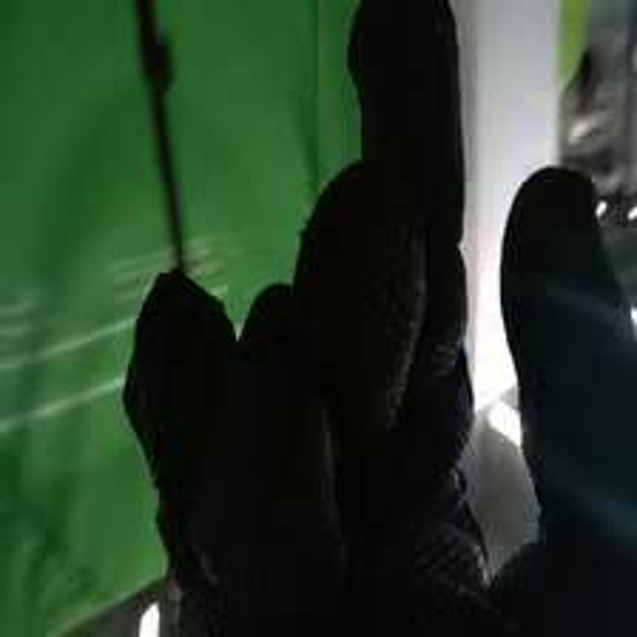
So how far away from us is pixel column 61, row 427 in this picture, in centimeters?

107.8 cm.

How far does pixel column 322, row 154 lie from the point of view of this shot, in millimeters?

1341 mm.

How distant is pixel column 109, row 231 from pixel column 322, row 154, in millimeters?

798 mm.

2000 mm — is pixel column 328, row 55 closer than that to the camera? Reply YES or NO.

YES.

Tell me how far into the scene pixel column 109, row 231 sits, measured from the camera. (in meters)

1.075 m.

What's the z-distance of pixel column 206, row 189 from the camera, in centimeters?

117.3 cm.

